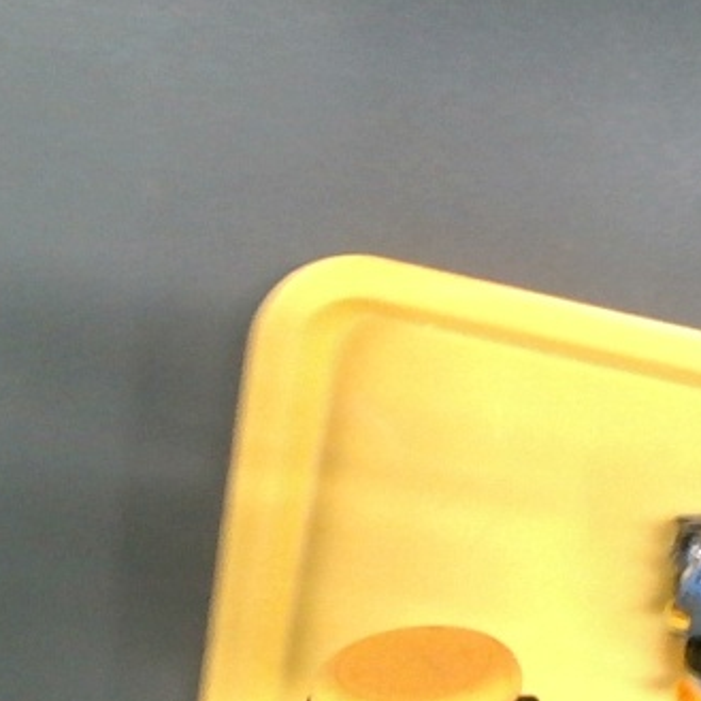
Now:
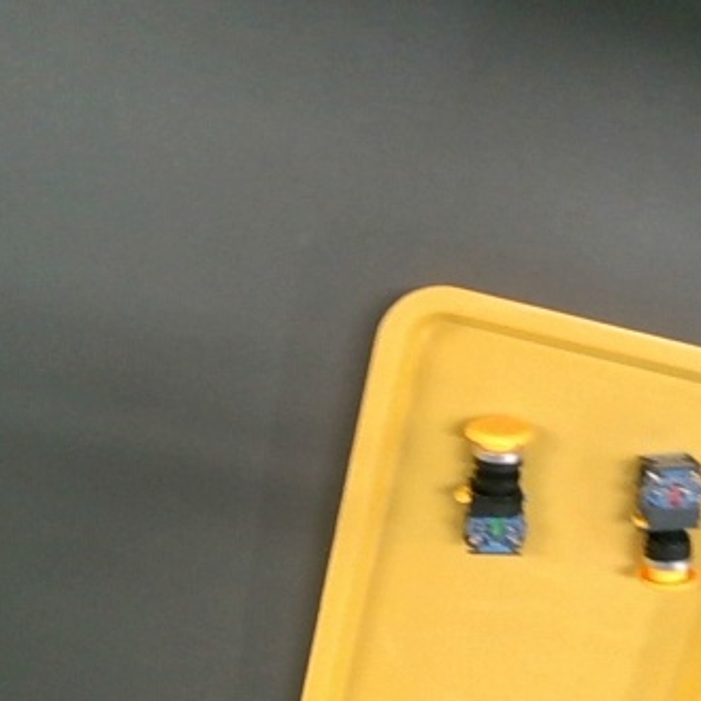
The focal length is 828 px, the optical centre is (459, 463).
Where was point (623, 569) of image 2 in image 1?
[652, 682]
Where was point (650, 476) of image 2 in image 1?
[696, 551]
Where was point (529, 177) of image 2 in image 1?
[496, 73]
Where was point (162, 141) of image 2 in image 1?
out of view
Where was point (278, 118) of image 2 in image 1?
out of view
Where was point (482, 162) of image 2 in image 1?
[419, 49]
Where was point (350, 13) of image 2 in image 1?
out of view
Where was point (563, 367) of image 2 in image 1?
[556, 379]
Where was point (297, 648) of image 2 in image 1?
out of view
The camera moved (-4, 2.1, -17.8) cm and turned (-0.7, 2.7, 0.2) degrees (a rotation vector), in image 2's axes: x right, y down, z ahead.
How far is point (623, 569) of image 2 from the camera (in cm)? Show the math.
Same point in image 1: (652, 682)
Lens distortion: small
With the camera's turn undone = (652, 682) rotated by (0.7, -2.7, -0.2) degrees = (611, 669)
Disparity in y = 669 - 569 = 100 px
Pixels from centre = 669 - 463 = 206 px
Depth = (focal length * move down - pixels from centre * move ahead) / disparity = (828 * 2.1 - 206 * (-17.8)) / 100 = (1738.8 - (-3666.8)) / 100 = 5405.6 / 100 = 54.1 cm
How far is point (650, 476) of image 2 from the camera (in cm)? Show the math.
Same point in image 1: (696, 551)
Lens distortion: small
With the camera's turn undone = (696, 551) rotated by (0.7, -2.7, -0.2) degrees = (654, 539)
Disparity in y = 539 - 476 = 63 px
Pixels from centre = 539 - 463 = 76 px
Depth = (focal length * move down - pixels from centre * move ahead) / disparity = (828 * 2.1 - 76 * (-17.8)) / 63 = (1738.8 - (-1352.8)) / 63 = 3091.6 / 63 = 49.1 cm
